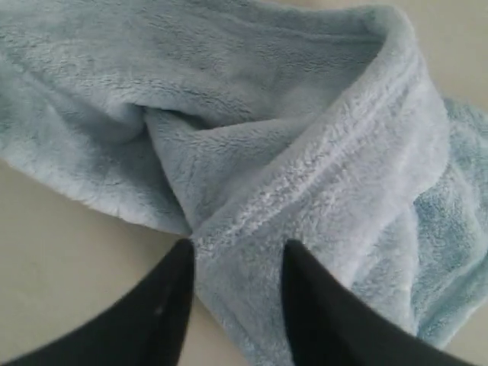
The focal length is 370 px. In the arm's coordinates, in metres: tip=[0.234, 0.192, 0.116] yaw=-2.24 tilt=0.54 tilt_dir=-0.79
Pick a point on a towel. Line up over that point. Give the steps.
Towel: at (175, 106)
Going straight down, the gripper lands at: (223, 250)
Offset right in the image ≈ -0.033 m
Offset up in the image ≈ 0.086 m
Image right, in the arm's axes = (cos(yaw), sin(yaw)) = (cos(-2.24), sin(-2.24)) = (-0.620, -0.784)
Image up, in the arm's axes = (-sin(yaw), cos(yaw)) = (0.784, -0.620)
Move = offset right · image right + offset up · image up = -0.033 · (-0.620, -0.784) + 0.086 · (0.784, -0.620) = (0.088, -0.027) m
Target = tip + move = (0.234, 0.192) + (0.088, -0.027) = (0.322, 0.165) m
Distance to move = √(0.088² + (-0.027)²) = 0.092 m
Already lined up (within 0.02 m)? 0.092 ≥ 0.02, so no
